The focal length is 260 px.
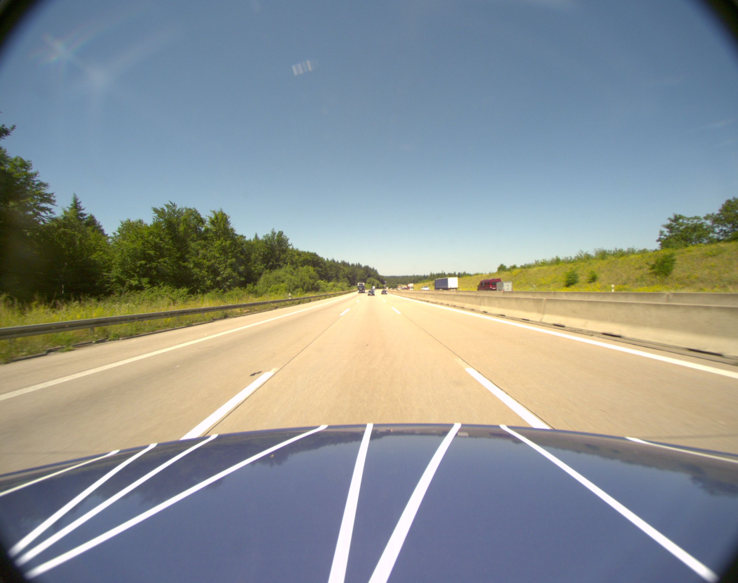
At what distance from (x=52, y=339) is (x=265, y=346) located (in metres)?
6.43

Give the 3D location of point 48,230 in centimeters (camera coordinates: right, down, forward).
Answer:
(-3988, -790, 3209)

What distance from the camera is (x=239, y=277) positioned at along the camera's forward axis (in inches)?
1950

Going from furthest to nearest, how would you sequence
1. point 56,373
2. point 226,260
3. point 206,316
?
point 226,260 → point 206,316 → point 56,373

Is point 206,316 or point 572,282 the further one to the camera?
point 572,282

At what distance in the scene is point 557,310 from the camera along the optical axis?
966cm

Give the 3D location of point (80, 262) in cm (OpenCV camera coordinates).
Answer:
(-4059, -452, 3625)

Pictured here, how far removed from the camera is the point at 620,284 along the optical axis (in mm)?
33392

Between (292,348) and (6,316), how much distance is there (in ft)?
28.0

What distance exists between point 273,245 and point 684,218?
304ft

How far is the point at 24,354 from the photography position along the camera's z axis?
6818 millimetres

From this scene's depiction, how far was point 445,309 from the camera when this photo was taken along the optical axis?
62.8ft

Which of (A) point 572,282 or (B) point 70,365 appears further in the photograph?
(A) point 572,282

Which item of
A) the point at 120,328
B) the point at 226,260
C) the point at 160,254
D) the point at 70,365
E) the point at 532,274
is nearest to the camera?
the point at 70,365

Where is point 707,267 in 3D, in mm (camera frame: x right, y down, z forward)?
(34222, -2698, 26343)

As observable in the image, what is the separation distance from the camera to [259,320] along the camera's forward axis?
15.9 metres

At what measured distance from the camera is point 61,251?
34322 millimetres

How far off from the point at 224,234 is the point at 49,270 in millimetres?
23847

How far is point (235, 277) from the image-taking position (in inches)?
1933

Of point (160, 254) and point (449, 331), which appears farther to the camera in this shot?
point (160, 254)

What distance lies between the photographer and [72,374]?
5719 millimetres

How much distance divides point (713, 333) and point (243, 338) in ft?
41.2

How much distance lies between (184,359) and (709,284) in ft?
132
